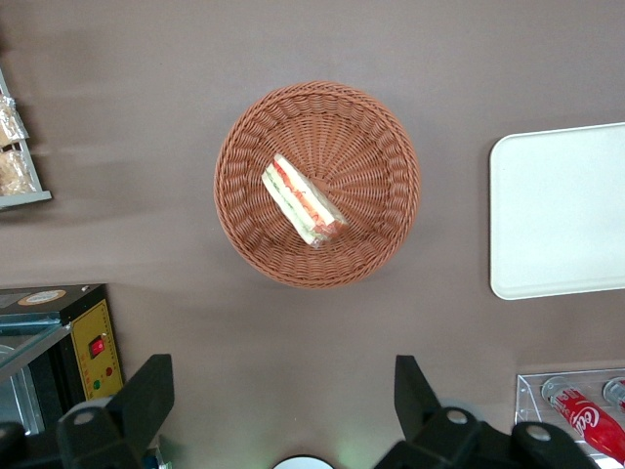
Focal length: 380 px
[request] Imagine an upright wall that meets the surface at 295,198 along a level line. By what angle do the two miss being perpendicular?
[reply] 41 degrees
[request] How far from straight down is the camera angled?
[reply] 12 degrees
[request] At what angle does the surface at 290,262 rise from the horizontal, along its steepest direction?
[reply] 49 degrees
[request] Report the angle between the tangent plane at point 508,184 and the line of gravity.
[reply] 89 degrees
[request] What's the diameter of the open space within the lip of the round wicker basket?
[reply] 27.6 cm
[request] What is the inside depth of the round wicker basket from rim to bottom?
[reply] 4.6 cm
